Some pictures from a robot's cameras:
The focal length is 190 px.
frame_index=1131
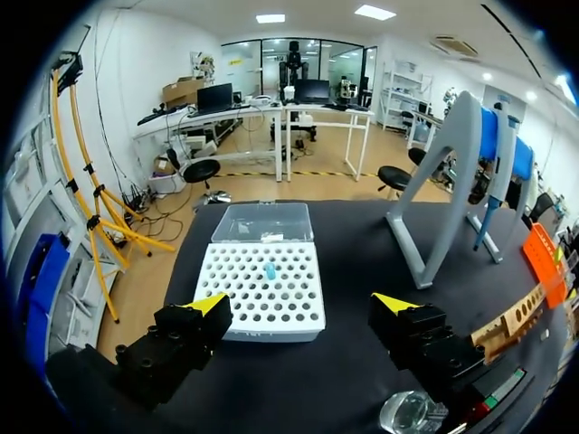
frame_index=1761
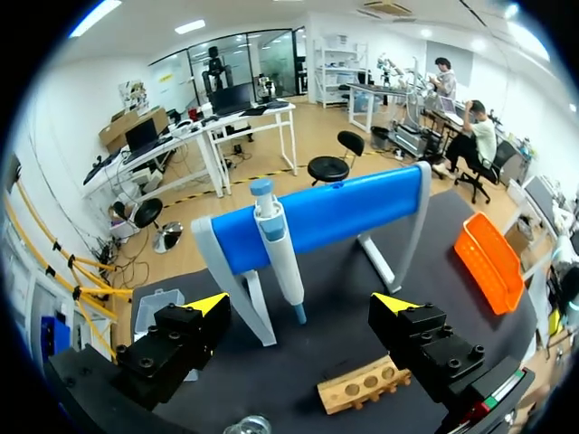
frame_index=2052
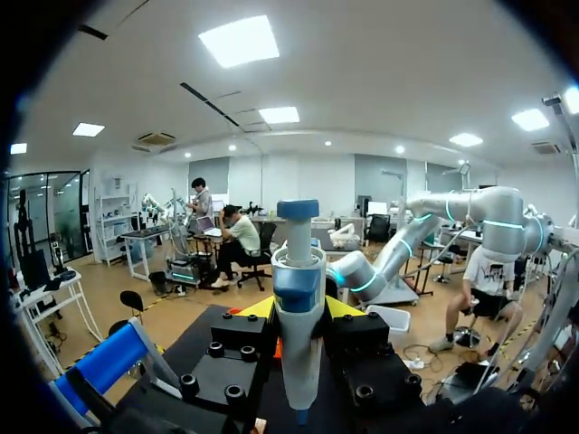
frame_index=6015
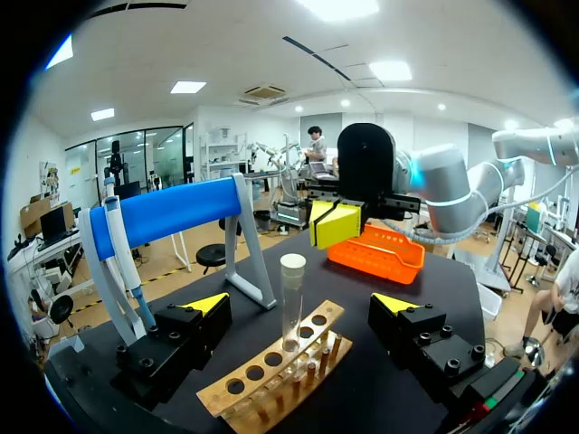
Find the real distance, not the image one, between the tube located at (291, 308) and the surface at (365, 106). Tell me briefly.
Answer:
Roughly 528 cm in a straight line.
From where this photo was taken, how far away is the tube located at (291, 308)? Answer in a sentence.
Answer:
I'd estimate 18 cm.
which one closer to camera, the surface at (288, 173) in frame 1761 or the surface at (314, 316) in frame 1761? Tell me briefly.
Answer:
Looks like the surface at (314, 316) in frame 1761.
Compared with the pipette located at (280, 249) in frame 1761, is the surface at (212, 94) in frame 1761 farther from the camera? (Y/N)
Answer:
Y
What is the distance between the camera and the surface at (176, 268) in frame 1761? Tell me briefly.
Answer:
130 cm or so.
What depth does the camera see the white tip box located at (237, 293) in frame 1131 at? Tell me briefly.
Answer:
17 cm or so.
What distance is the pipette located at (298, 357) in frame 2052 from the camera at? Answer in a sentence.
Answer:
It's about 9 cm away.
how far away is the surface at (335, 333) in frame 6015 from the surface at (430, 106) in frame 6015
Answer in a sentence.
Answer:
They're about 480 cm apart.
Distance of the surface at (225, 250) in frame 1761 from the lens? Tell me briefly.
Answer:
Depth: 18 cm.
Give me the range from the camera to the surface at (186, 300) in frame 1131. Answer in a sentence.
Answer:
That's 22 cm.
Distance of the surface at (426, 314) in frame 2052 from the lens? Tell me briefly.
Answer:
Somewhere near 173 cm.
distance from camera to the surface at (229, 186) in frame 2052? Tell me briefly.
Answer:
532 cm from the camera.
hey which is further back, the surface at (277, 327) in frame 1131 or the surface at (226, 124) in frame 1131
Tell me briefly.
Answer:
The surface at (226, 124) in frame 1131, I'd say.
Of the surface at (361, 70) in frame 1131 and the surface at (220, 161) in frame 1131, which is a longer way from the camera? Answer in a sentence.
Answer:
I'd go with the surface at (361, 70) in frame 1131.
